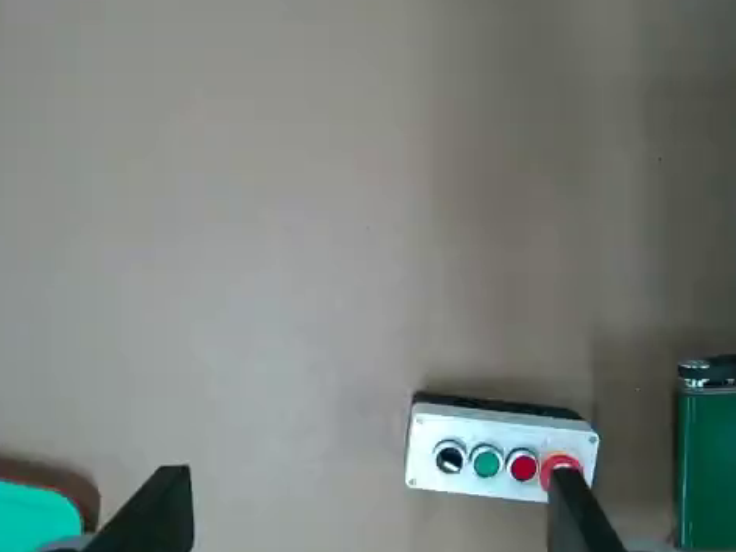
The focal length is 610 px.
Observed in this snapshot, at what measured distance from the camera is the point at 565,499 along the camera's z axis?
0.121 metres

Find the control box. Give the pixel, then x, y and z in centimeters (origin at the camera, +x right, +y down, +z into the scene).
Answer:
(502, 446), at (12.2, 15.4, 53.7)

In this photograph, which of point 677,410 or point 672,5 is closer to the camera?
point 672,5

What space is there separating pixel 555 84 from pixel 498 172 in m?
0.099

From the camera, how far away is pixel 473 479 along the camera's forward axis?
1.755ft

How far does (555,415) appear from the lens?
0.571 m

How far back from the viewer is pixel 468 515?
0.614m

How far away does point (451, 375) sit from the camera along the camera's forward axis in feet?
1.970

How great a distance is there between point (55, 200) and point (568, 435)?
0.533m

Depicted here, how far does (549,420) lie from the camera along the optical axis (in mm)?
557

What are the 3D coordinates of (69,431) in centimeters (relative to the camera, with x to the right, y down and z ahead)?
(-29.9, 15.6, 62.3)

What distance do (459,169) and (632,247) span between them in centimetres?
18.8

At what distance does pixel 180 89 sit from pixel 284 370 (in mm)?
288

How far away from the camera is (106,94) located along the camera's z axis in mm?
589

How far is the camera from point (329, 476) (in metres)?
0.616

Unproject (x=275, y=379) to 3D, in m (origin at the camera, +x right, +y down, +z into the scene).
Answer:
(-0.091, 0.103, 0.609)

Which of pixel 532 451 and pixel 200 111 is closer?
pixel 532 451
